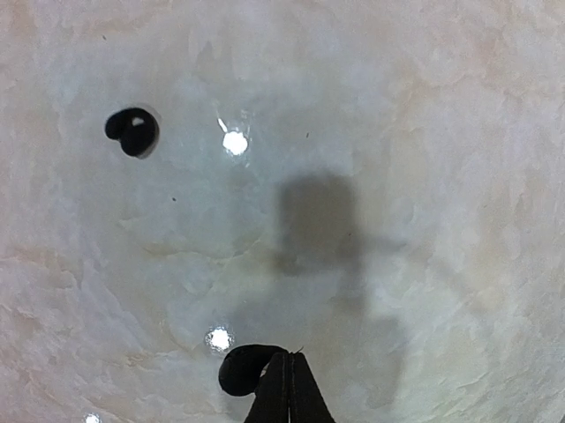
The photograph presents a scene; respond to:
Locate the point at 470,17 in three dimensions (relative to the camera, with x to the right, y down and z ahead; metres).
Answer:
(0.119, -0.123, 0.138)

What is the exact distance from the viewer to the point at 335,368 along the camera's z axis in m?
0.156

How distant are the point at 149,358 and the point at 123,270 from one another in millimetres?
55

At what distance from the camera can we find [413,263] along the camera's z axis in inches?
5.96

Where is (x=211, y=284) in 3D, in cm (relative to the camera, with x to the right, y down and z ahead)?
(-3.7, 3.8, 14.8)

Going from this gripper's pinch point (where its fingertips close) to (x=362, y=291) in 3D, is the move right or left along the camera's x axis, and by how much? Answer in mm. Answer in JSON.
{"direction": "right", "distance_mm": 40}

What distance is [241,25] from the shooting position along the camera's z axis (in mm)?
135

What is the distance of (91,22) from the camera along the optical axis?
13.0 centimetres

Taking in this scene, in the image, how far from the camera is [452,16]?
0.138m

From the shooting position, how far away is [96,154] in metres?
0.139

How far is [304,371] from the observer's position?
0.254 feet

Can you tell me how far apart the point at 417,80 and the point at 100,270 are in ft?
0.667

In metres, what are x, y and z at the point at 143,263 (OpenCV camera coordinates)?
(-0.074, 0.028, 0.146)

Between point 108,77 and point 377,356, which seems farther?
point 377,356

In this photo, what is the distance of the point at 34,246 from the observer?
142mm

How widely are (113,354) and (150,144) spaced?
0.129 metres

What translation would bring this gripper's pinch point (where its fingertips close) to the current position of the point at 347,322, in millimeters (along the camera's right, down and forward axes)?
(33, 8, 60)

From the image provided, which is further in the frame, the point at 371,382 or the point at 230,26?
the point at 371,382

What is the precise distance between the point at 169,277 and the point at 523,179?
0.219 meters

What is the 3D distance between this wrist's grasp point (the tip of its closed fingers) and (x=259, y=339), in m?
0.063

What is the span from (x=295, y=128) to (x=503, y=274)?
159 millimetres

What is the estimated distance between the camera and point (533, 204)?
15.2 cm

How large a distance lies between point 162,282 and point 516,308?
0.228 meters

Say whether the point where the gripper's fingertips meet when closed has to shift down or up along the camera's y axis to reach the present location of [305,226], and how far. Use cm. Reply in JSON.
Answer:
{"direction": "up", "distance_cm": 4.5}
